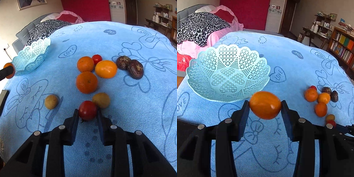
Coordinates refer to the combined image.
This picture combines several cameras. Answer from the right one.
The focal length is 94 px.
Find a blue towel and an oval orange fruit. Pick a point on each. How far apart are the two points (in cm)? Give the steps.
Blue towel: pixel (296, 74), depth ≈ 33.3 cm
Oval orange fruit: pixel (265, 105), depth ≈ 10.5 cm
Difference across the image ≈ 12.5 cm
Depth difference = 33.3 - 10.5 = 22.8 cm
Straight-line distance = sqrt(difference across the image^2 + depth difference^2) = sqrt(12.5^2 + 22.8^2) = 26.0 cm
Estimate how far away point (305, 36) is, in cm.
275.6
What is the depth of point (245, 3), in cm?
242.4
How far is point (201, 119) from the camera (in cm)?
14.8
